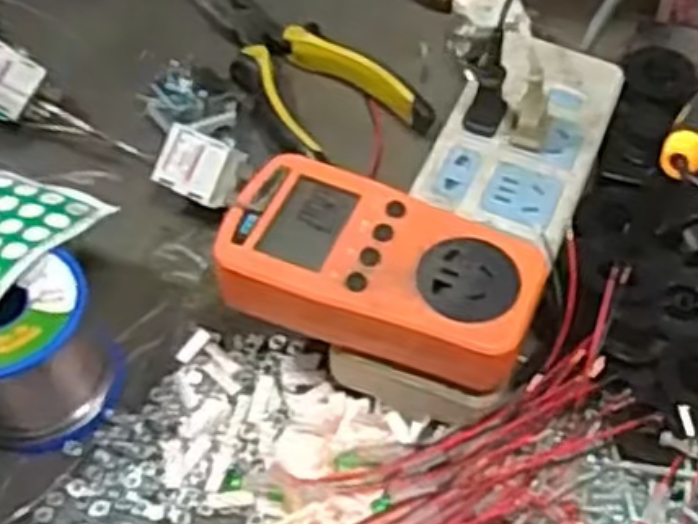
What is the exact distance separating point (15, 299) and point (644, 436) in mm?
262

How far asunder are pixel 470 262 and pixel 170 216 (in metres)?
0.190

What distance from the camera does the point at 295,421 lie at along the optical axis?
0.441m

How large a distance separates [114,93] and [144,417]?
0.210m

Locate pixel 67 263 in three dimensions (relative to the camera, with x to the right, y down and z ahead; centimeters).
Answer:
(-11.3, 0.1, 43.7)

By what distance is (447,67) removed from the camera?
0.582 metres

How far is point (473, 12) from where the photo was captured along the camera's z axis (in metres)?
0.565

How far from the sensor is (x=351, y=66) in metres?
0.561

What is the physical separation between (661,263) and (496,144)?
0.101 meters

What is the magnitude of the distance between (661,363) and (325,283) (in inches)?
6.19

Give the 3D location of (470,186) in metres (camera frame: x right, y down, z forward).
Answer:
(0.060, -0.036, 0.485)

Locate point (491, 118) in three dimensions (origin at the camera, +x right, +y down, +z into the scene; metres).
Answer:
(0.074, -0.073, 0.511)

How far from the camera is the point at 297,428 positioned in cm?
44.0

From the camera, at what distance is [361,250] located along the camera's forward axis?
16.24 inches

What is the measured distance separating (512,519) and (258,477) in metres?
0.107

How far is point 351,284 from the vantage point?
40.1cm

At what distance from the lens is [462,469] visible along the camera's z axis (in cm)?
41.4

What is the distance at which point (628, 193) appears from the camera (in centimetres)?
50.3
